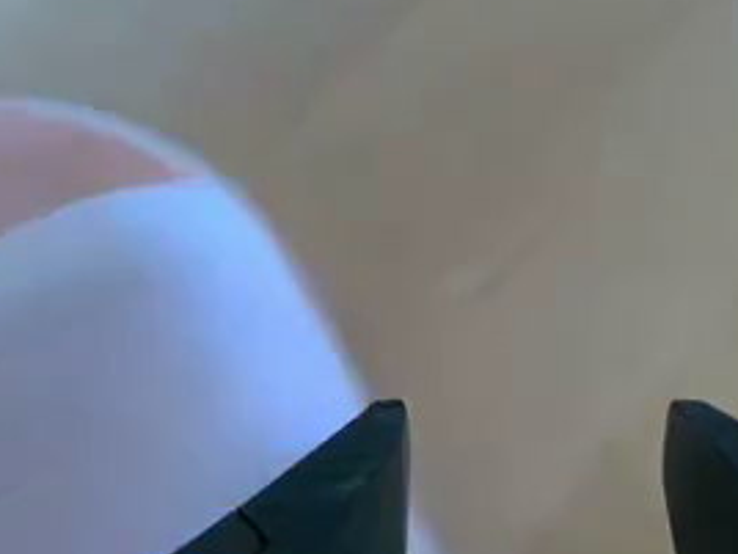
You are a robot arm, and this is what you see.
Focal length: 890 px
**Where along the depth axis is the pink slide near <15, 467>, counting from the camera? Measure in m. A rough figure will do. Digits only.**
0.17

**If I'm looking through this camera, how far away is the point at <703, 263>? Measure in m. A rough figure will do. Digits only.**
0.16

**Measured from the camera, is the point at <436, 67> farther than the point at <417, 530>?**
Yes.

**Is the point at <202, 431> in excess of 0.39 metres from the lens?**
No.

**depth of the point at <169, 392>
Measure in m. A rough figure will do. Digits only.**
0.17

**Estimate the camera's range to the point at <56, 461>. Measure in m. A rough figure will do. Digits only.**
0.17

